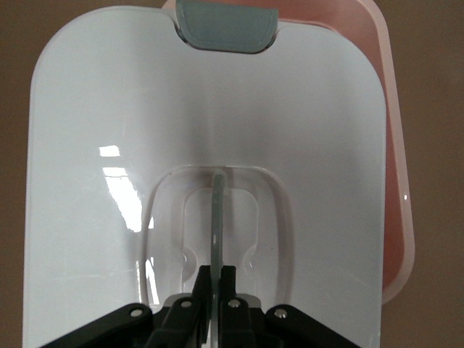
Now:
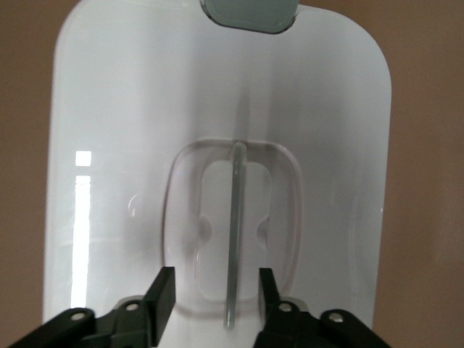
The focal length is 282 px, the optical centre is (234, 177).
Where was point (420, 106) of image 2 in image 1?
[422, 52]
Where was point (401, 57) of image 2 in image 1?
[396, 14]
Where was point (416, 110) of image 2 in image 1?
[420, 56]
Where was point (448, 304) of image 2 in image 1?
out of view
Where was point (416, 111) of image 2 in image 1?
[420, 57]
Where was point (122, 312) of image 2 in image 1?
on the gripper
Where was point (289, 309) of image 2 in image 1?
on the gripper
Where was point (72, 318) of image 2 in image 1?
on the gripper
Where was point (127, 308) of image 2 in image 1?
on the gripper
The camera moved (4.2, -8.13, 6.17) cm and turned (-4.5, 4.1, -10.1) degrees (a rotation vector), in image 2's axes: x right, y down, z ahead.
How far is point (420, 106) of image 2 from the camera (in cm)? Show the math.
Match in image 1: (422, 52)
Lens distortion: small
Without the rotation = (422, 52) rotated by (4.5, -4.1, 10.1) degrees = (420, 65)
Shift in y = 65 - 106 = -41 px
Pixels from centre = 65 - 177 = -112 px
Depth = (focal length * move down - pixels from centre * move ahead) / shift = (282 * (-8.13) - (-112) * 6.17) / (-41) = (-2292.66 - (-691.04)) / (-41) = -1601.62 / (-41) = 39.1 cm
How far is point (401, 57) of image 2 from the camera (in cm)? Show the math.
Match in image 1: (396, 14)
Lens distortion: small
Without the rotation = (396, 14) rotated by (4.5, -4.1, 10.1) degrees = (404, 21)
Shift in y = 21 - 57 = -36 px
Pixels from centre = 21 - 177 = -156 px
Depth = (focal length * move down - pixels from centre * move ahead) / shift = (282 * (-8.13) - (-156) * 6.17) / (-36) = (-2292.66 - (-962.52)) / (-36) = -1330.14 / (-36) = 36.9 cm
